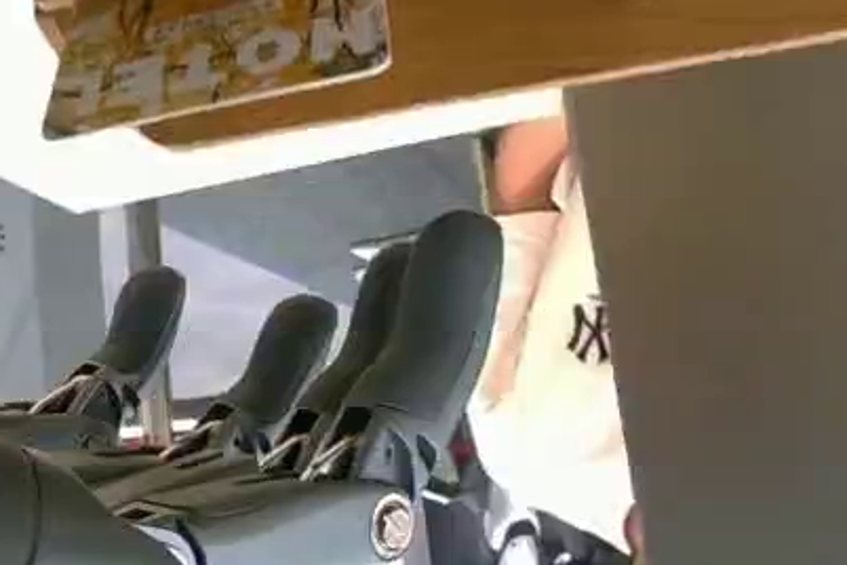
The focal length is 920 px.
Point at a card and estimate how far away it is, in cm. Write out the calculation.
Position in the image: (218, 34)
Opposite edges: (57, 69), (387, 0)
Size in the image = sqrt((387 - 57)^2 + (69 - 0)^2) = 337 px
Physical size ≈ 5.4 cm
Distance from the camera = focal length * physical size / size in the image = 920 * 5.4 / 337 = 14.7 cm
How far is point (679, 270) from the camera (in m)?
0.281
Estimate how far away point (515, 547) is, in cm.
192.8
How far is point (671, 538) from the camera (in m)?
0.250
